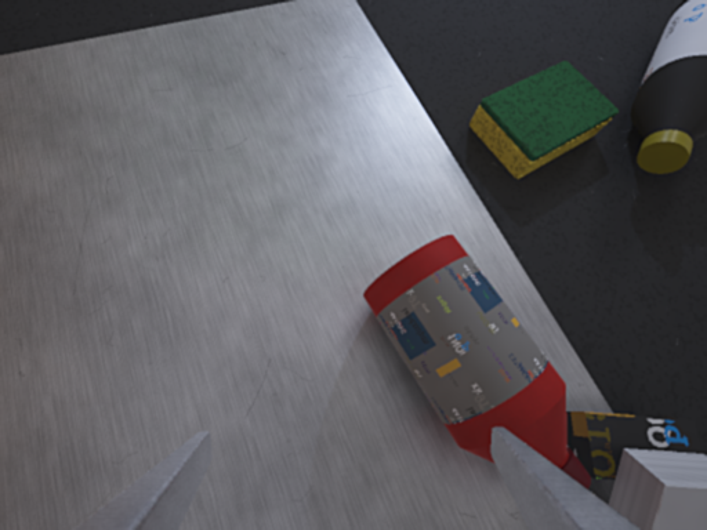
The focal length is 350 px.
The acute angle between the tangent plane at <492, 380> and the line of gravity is 71 degrees.
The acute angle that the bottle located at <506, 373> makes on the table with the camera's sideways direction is 58 degrees.
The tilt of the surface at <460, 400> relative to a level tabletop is 53 degrees.
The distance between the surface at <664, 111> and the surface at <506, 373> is 260 mm.
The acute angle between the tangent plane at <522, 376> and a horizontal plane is 4 degrees.
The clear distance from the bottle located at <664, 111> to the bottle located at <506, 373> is 182 mm.
